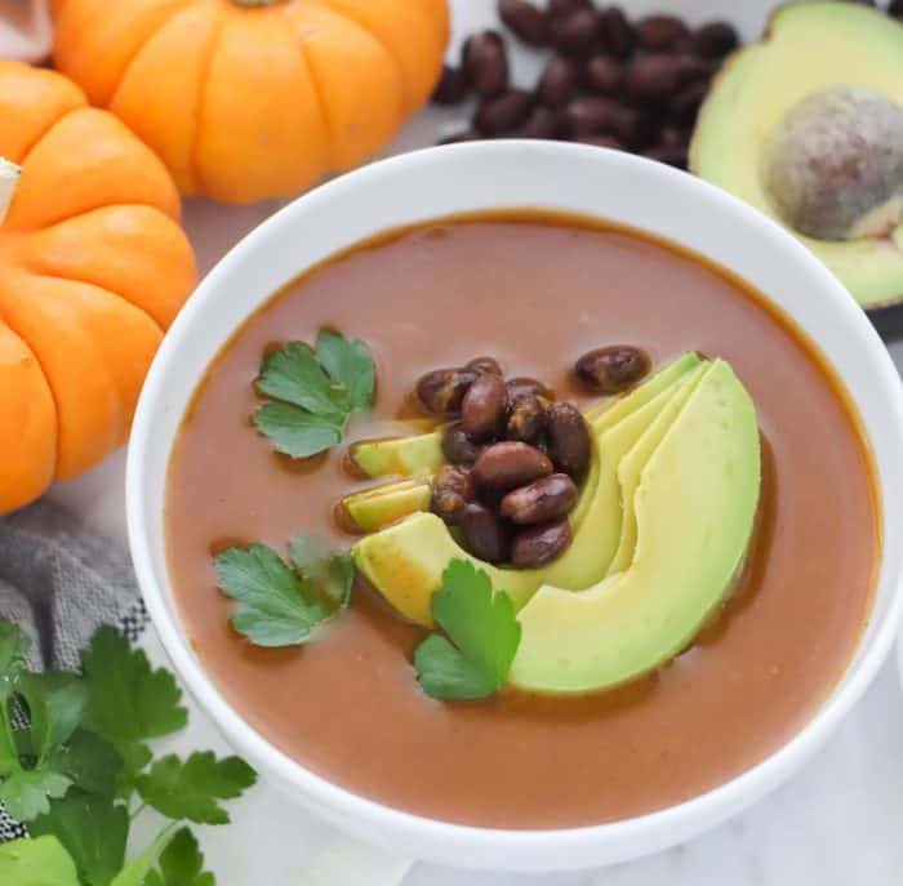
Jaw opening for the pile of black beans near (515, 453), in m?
Just about 0.035 m.
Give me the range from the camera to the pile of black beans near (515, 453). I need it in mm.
The camera is 478 mm from the pile of black beans near (515, 453).
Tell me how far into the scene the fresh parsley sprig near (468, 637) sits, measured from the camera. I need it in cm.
Looks like 44.8 cm.
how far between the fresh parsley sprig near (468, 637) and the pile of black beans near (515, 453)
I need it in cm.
Just about 4.6 cm.
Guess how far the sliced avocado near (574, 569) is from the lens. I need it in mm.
About 468 mm from the camera.
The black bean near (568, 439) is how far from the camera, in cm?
The depth is 47.6 cm.
